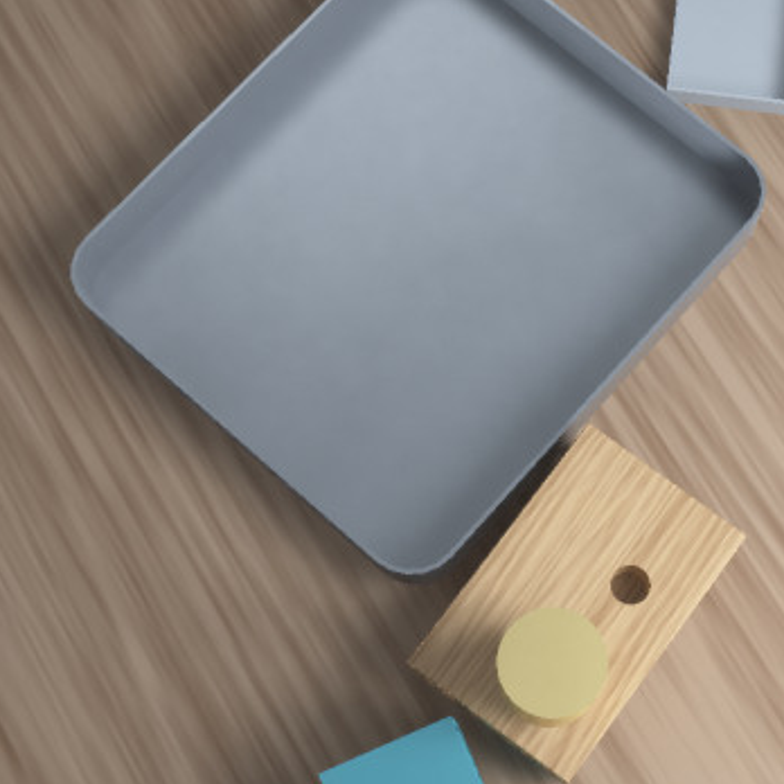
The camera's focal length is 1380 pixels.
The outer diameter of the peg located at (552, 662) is 3.8 cm.
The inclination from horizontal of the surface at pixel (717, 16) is 0 deg.
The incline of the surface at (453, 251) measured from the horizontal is 0 deg.
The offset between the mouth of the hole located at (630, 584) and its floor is 1.7 cm.
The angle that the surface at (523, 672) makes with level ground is 0 deg.
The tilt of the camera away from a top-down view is 18 deg.
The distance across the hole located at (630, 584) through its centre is 1.5 cm.
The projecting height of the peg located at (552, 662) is 5.4 cm.
